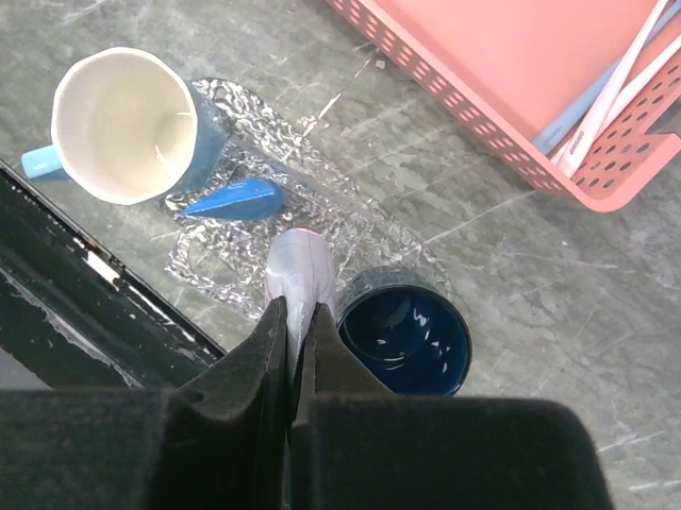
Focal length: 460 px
**Camera-to-surface at (400,58) range in inches? Leave out the unit.**
12.7

**What's the distance to the surface at (532,198) from the camera position in inches? Leave out the unit.**
14.5

**What's the distance to the surface at (631,353) from the camera position in inches? Leave out the unit.**
15.3

**Report the depth value at the surface at (23,31). [inches] Leave out the unit.**
13.5

